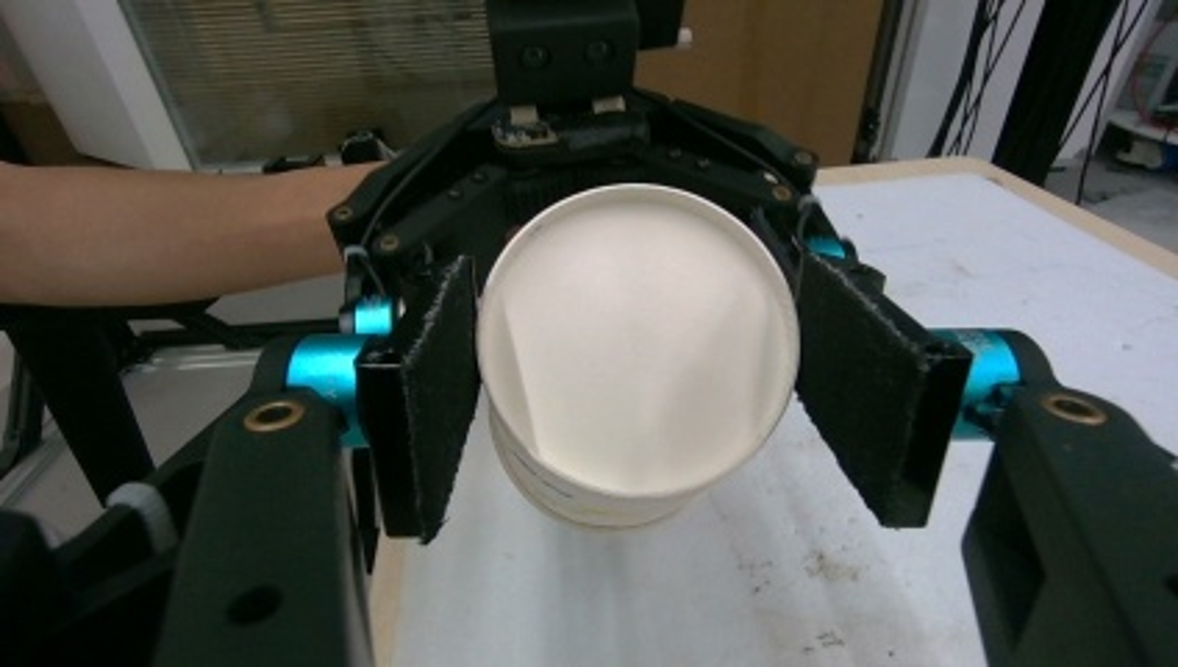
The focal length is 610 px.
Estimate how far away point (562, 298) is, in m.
0.10
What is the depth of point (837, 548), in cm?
25.5
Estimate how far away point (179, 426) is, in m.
1.31
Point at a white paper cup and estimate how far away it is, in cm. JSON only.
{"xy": [640, 315], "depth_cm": 10.1}
